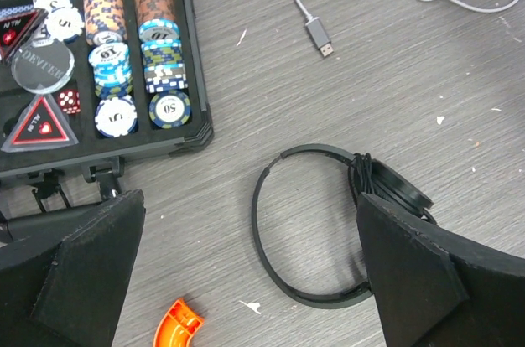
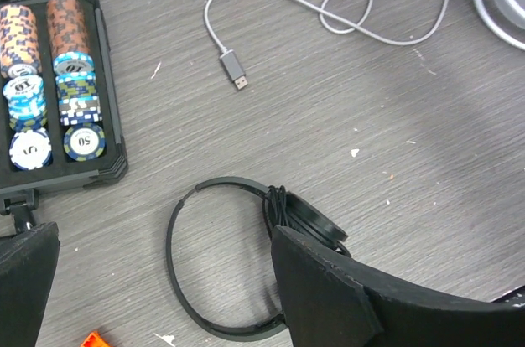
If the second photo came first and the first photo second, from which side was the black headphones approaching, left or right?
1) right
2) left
2) left
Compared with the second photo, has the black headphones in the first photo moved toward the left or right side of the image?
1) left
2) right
2) right
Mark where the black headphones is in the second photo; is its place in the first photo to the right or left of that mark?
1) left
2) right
2) right
